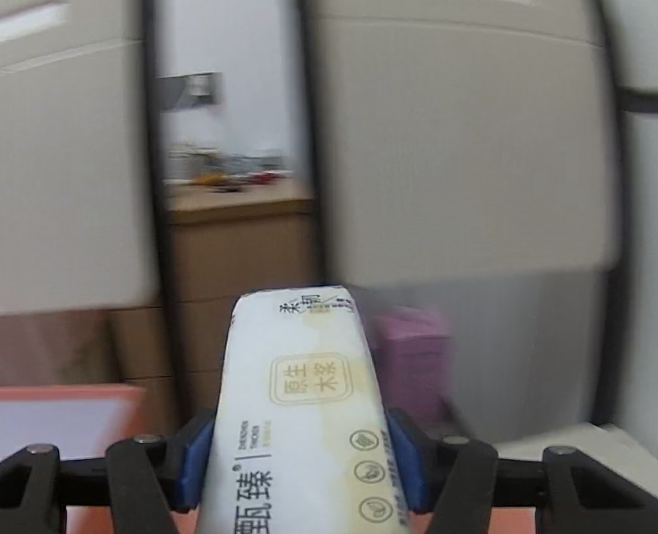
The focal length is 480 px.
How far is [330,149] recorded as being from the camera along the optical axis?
392mm

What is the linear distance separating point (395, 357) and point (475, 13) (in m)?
0.804

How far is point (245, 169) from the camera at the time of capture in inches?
45.99

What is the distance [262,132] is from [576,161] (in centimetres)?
91.3

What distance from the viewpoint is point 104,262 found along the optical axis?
1.282 feet

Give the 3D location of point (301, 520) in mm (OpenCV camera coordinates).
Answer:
(-5, 50, 87)

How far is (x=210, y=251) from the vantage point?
0.839 metres

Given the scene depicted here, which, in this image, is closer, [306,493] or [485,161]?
[306,493]

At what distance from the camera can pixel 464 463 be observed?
8.4cm

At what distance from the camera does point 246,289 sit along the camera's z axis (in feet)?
2.855

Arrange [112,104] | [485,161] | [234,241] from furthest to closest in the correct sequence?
1. [234,241]
2. [485,161]
3. [112,104]

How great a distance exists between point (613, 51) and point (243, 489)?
525 millimetres

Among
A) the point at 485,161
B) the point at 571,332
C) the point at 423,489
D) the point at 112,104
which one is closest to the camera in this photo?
the point at 423,489

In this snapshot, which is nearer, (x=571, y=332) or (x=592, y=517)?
(x=592, y=517)

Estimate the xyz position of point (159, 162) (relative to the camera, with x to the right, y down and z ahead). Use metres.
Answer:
(-0.138, -0.088, 0.381)

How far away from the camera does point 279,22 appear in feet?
3.763

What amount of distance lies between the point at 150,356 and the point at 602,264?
29.69 inches

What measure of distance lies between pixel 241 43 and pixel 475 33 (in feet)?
2.953

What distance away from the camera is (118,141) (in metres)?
0.375

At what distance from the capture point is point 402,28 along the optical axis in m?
0.386

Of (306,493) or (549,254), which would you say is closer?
(306,493)

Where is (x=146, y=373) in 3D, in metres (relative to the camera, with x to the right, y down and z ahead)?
(-0.342, 0.198, 0.865)

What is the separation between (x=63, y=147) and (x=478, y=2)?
39.4cm
